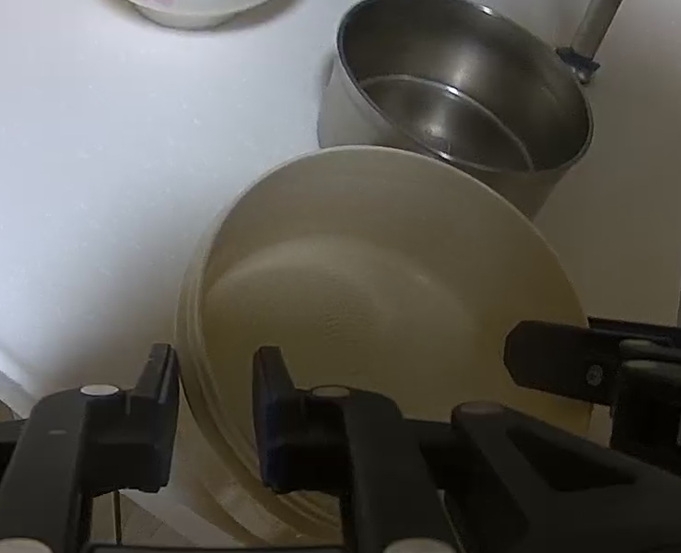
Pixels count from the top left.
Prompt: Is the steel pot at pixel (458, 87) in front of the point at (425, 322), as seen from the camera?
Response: No

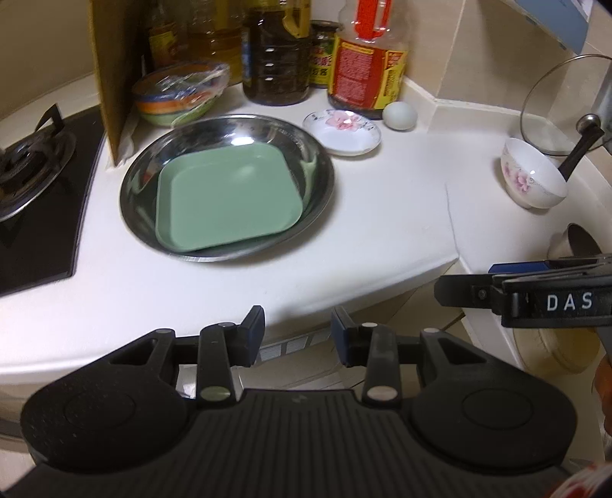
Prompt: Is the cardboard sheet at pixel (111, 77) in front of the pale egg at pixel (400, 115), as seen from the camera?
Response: Yes

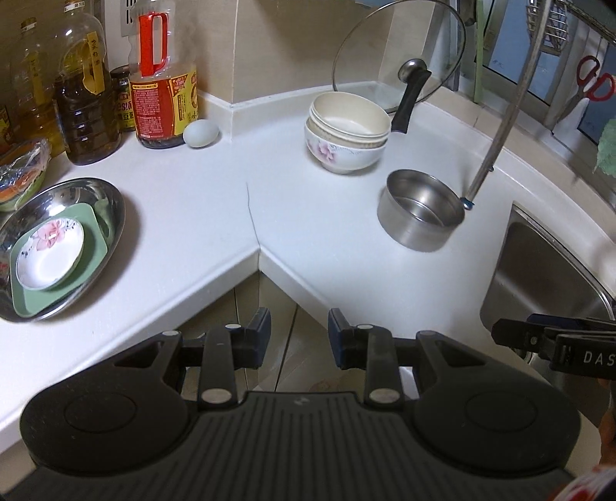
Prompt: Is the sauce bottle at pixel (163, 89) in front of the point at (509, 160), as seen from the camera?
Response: Yes

